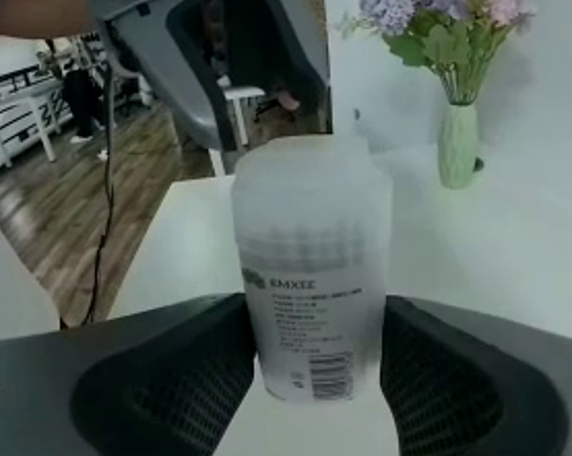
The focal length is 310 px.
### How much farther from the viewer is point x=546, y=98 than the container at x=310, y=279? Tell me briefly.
Point x=546, y=98 is farther by 245 millimetres.

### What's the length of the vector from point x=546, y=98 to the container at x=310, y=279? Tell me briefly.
About 477 millimetres apart.

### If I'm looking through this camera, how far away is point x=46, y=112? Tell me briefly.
Looks like 3774 millimetres.

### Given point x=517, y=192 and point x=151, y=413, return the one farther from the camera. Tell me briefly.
I think point x=517, y=192.

